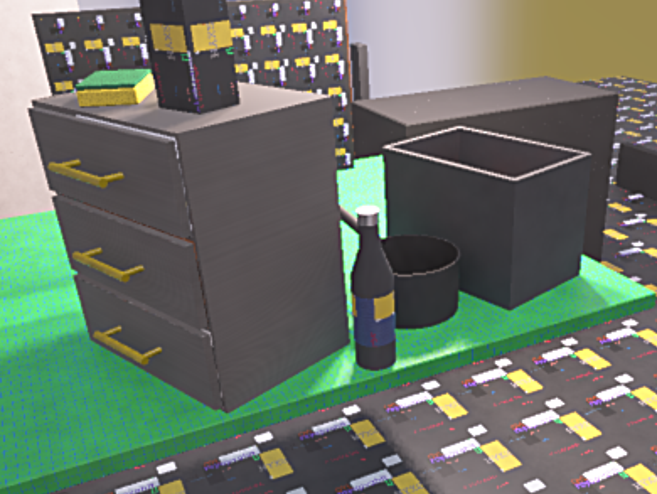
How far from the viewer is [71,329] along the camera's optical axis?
1.234 meters

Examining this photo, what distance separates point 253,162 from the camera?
0.913 meters

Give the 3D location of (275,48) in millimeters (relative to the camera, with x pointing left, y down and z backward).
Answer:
(91, -353, -1386)

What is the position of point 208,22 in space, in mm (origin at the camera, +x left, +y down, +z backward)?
(135, -255, -902)

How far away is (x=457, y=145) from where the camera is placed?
1.425 meters

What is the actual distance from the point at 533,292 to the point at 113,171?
0.677m

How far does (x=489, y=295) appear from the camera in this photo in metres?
1.202

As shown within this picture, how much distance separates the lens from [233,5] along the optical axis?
4.392ft

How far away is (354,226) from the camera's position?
4.259 feet

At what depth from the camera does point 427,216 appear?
1.272m

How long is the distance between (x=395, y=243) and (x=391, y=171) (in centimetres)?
13.7

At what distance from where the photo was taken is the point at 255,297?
37.78 inches

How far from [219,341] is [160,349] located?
122 mm

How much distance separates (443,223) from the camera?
4.077ft

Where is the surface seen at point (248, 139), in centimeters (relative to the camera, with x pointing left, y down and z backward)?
(9.2, -12.5, -90.0)
